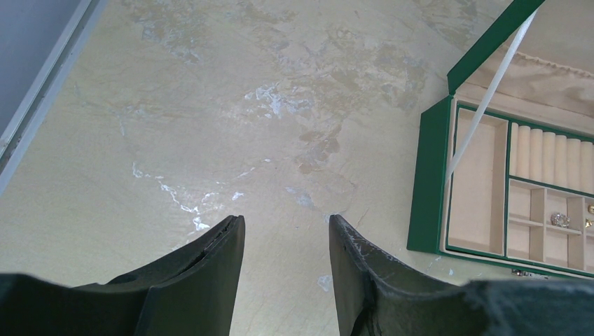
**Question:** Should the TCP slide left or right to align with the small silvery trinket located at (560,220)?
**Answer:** Right.

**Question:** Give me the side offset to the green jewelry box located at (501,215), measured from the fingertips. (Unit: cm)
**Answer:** For the green jewelry box located at (501,215): 21.6 centimetres to the right.

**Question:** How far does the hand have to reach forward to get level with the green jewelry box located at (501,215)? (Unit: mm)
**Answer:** That'd be 93 millimetres.

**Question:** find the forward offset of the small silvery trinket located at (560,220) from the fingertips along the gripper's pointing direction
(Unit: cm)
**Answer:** About 10.2 centimetres, forward only.

